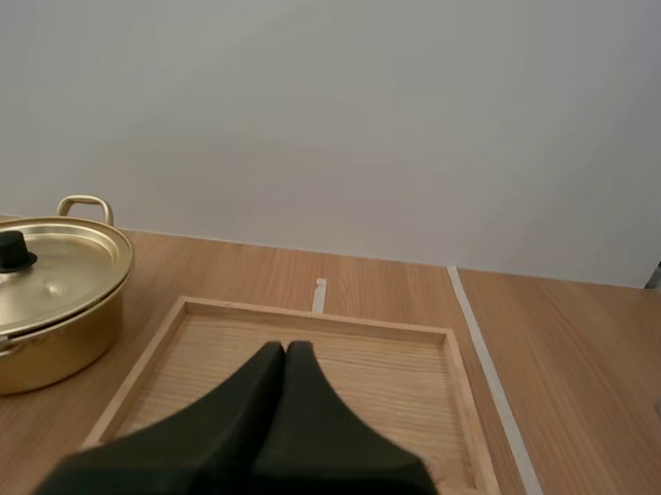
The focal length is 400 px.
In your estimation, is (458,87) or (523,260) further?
(523,260)

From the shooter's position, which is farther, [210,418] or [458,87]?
[458,87]

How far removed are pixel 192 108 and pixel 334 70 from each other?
0.159m

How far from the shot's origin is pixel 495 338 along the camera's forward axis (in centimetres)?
40.4

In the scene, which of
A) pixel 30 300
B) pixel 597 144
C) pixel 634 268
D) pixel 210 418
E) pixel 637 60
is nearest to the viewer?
pixel 210 418

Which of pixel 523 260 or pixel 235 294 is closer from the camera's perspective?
pixel 235 294

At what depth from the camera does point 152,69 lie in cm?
41.4

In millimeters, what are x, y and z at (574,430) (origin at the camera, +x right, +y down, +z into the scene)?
(194, 144, 317)

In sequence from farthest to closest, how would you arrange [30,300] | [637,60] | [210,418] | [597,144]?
[597,144], [637,60], [30,300], [210,418]

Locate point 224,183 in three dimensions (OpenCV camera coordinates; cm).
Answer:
(-12.9, -8.2, 47.5)

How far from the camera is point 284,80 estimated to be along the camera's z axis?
0.413 metres

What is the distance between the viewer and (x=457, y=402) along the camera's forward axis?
31.8 centimetres

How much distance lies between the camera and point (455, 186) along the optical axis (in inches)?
18.19

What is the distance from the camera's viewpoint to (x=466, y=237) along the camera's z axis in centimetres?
49.5

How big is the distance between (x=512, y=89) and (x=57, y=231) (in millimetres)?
465

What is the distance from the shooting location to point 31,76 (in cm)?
42.4

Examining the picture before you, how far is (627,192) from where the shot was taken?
455 mm

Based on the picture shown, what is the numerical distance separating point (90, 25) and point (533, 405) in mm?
548

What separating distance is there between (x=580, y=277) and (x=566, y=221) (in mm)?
90

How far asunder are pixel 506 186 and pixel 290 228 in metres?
0.260

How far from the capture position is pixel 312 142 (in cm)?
44.5

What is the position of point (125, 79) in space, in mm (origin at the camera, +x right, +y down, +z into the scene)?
(-220, -183, 421)

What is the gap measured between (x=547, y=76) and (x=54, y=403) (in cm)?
52.2
